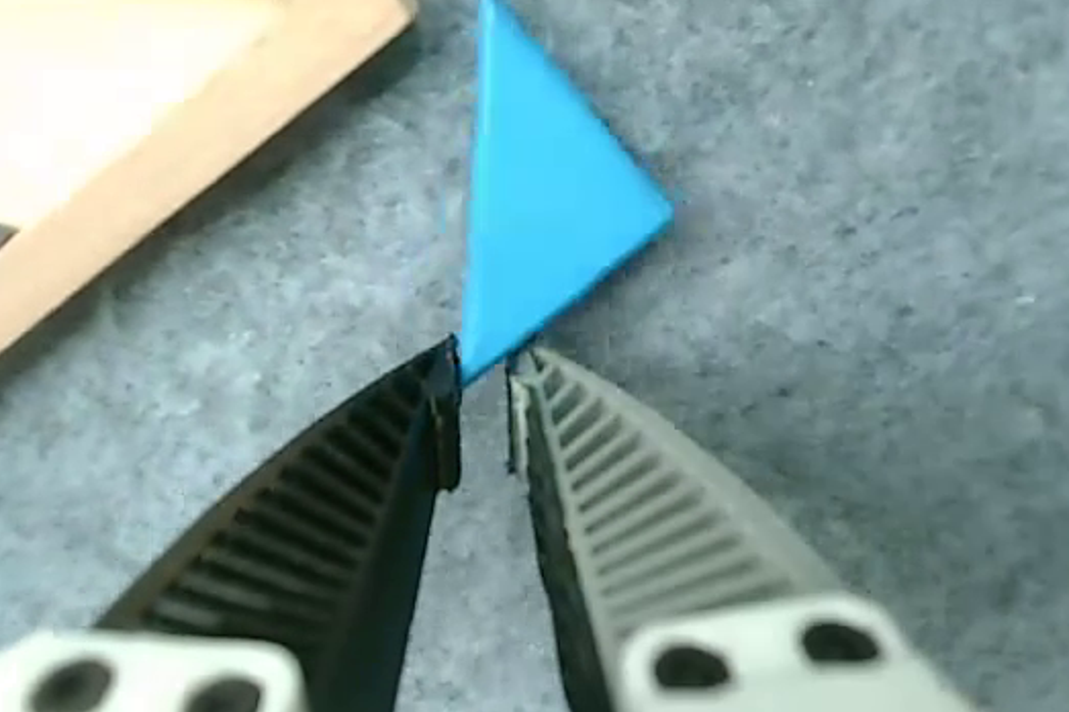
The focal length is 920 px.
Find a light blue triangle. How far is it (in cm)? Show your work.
Location: (548, 193)
Edges: (469, 186), (667, 198)
Apparent size = √((667 − 469)² + (198 − 186)²) = 198 px
Real size ≈ 2.4 cm
Distance = focal length × real size ÷ apparent size = 920 × 2.4 ÷ 198 = 11.2 cm
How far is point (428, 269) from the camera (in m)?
0.126
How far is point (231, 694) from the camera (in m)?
0.072
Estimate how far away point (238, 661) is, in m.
0.073
